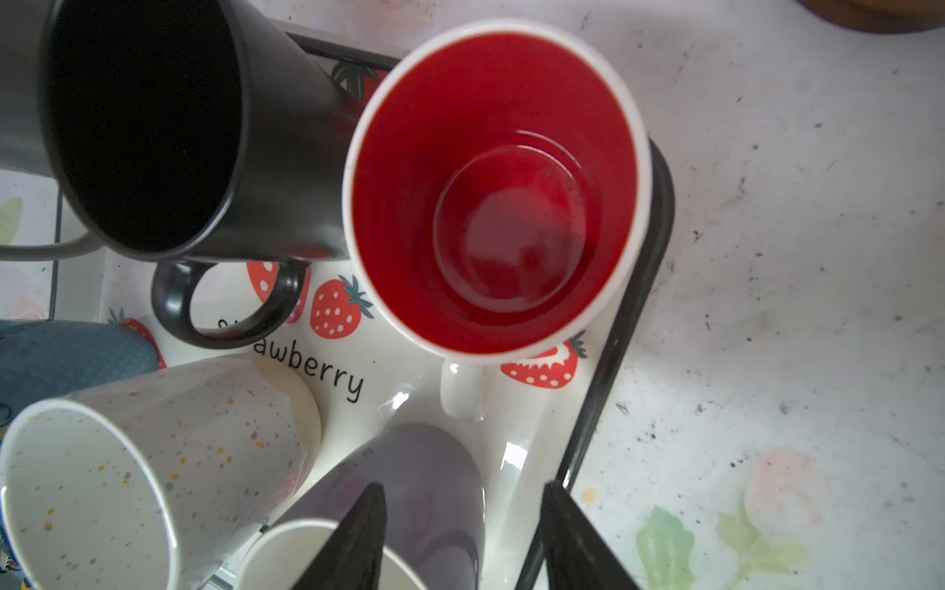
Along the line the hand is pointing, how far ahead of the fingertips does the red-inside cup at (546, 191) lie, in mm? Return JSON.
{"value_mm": 98}

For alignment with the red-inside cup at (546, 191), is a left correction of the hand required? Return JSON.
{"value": false}

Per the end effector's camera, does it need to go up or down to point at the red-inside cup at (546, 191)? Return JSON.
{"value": "up"}

